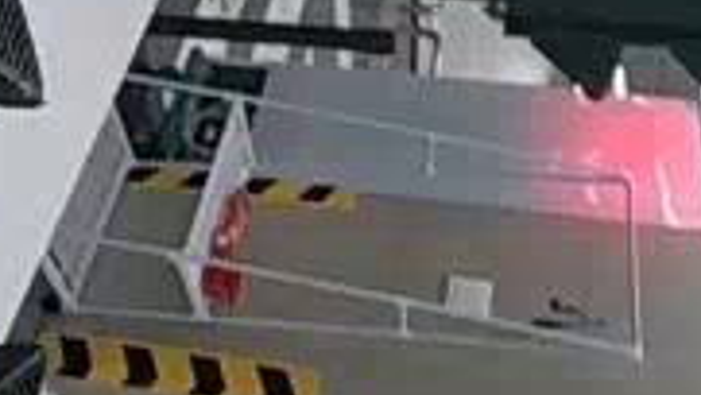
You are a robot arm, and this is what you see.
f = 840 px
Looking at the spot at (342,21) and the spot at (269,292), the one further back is the spot at (342,21).
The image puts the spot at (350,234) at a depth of 2.50 metres.
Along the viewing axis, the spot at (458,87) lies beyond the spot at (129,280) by 0.45 metres.
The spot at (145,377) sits 2.27 metres from the camera.
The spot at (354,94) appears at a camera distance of 2.84 metres.
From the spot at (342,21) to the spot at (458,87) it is 4.39 metres.
